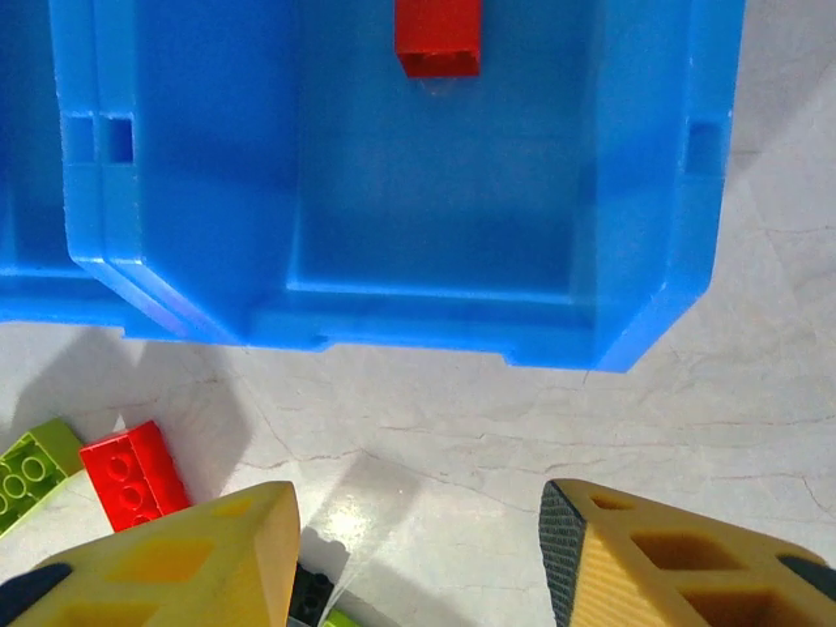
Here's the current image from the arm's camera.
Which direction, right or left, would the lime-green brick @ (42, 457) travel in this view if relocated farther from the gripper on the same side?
Left

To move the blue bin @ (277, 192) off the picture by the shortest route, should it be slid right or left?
Left

